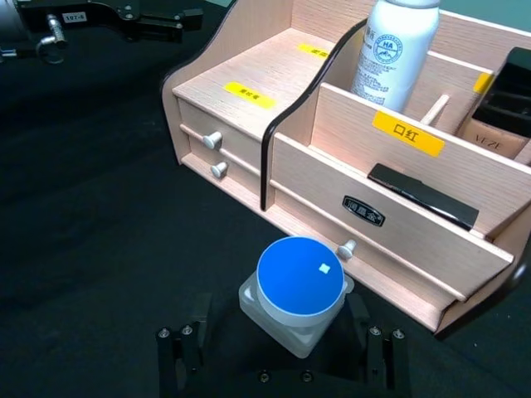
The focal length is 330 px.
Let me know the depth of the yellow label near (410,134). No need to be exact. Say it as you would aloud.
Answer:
nine inches
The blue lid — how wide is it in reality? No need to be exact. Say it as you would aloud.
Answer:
two inches
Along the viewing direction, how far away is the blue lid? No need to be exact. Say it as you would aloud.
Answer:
eight inches
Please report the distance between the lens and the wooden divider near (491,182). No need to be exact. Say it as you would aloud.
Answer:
eight inches
